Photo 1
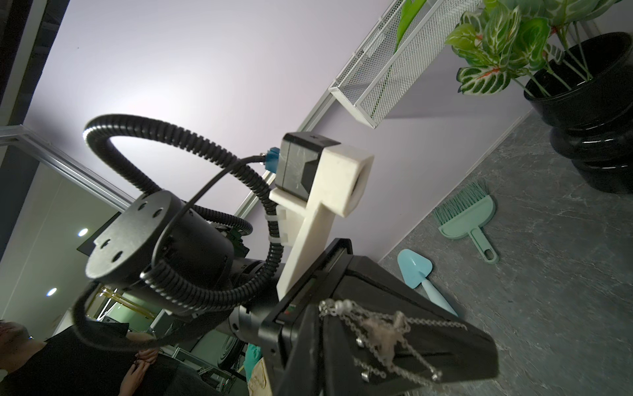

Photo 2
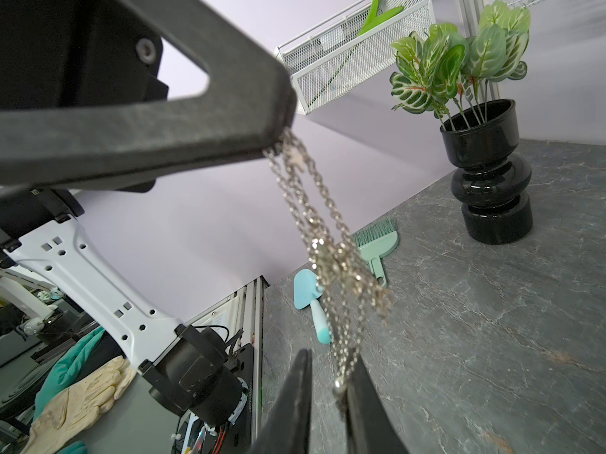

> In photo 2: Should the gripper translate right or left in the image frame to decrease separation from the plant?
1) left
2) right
2
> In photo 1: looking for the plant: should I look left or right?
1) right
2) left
1
